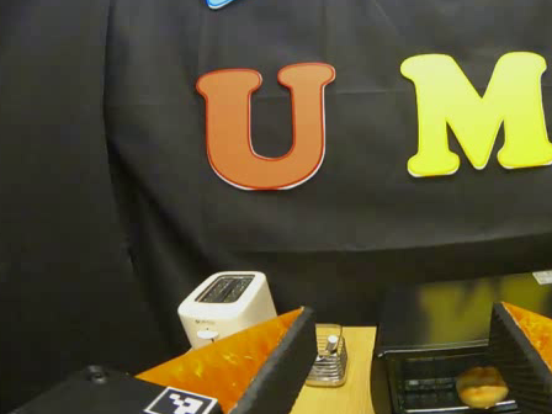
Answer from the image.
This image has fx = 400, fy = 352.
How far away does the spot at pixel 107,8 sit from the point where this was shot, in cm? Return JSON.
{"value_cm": 77.0}
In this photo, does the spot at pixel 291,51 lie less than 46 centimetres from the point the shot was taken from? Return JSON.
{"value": false}
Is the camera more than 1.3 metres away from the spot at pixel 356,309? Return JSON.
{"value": false}
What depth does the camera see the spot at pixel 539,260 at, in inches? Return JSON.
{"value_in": 26.7}
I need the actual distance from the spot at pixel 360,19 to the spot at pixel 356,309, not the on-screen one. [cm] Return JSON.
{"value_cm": 69.5}
